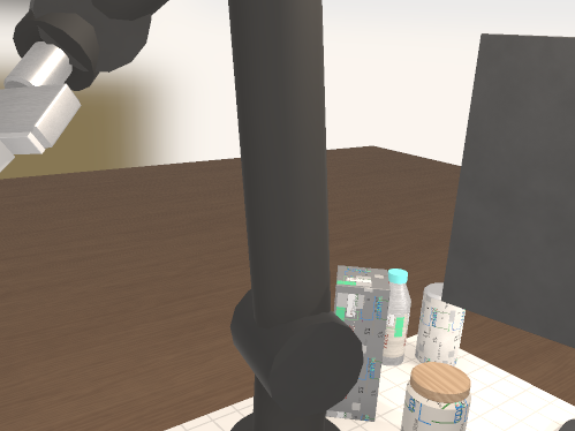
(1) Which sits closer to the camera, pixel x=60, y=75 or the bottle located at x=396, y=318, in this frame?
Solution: pixel x=60, y=75
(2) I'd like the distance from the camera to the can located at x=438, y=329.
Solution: 35.8 inches
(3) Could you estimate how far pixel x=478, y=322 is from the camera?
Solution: 101.4 inches
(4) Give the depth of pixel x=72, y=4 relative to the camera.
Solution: 22.2 inches
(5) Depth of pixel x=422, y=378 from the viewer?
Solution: 26.6 inches
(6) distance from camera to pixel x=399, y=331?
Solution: 36.0 inches
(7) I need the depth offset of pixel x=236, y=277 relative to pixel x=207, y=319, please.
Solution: 18.0 inches
